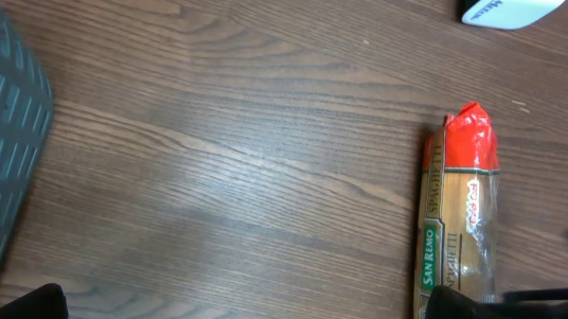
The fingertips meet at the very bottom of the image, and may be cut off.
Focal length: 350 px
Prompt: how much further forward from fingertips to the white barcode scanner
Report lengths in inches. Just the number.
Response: 13.5

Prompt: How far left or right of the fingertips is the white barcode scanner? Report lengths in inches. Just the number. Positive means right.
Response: 11.0

